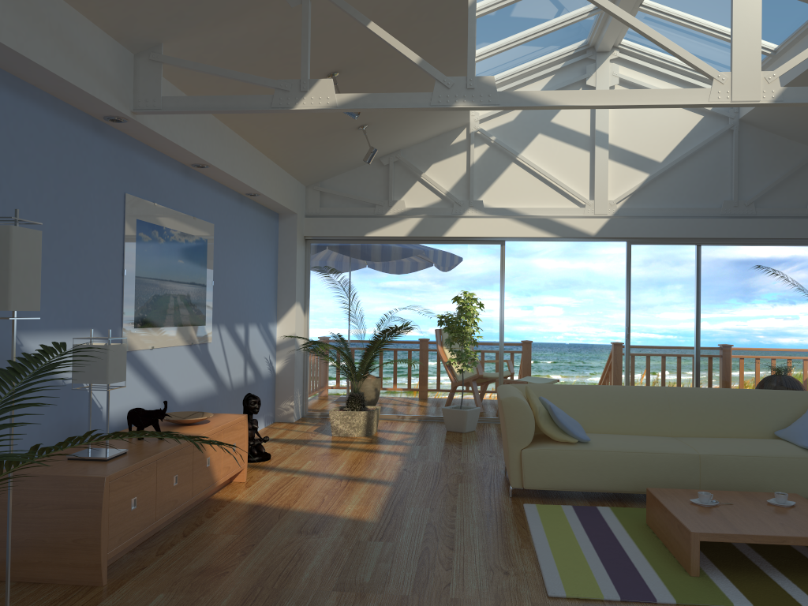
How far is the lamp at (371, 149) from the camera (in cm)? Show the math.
Edge pixels: (364, 124), (370, 164)
True size ≈ 36.7 cm
Apparent size = √((370 − 364)² + (164 − 124)²) = 40 px
Focal length ≈ 700 px
Depth = focal length × true size / apparent size = 700 × 36.7 / 40 = 642.3 cm
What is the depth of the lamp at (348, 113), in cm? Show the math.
Edge pixels: (331, 72), (356, 119)
True size ≈ 38.4 cm
Apparent size = √((356 − 331)² + (119 − 72)²) = 53 px
Depth = focal length × true size / apparent size = 700 × 38.4 / 53 = 507.2 cm
